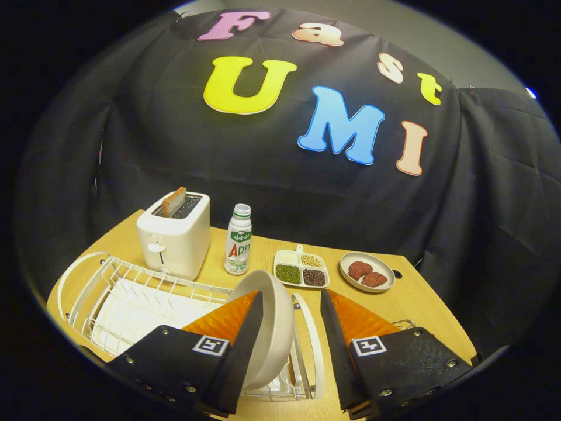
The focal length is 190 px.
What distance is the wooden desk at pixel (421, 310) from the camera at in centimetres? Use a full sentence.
The depth of the wooden desk at pixel (421, 310) is 35.5 cm.
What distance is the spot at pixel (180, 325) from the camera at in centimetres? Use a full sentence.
The depth of the spot at pixel (180, 325) is 24.1 cm.
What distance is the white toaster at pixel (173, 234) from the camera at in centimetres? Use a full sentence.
The depth of the white toaster at pixel (173, 234) is 29.2 cm.
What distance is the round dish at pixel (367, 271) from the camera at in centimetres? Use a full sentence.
The depth of the round dish at pixel (367, 271) is 49.7 cm.
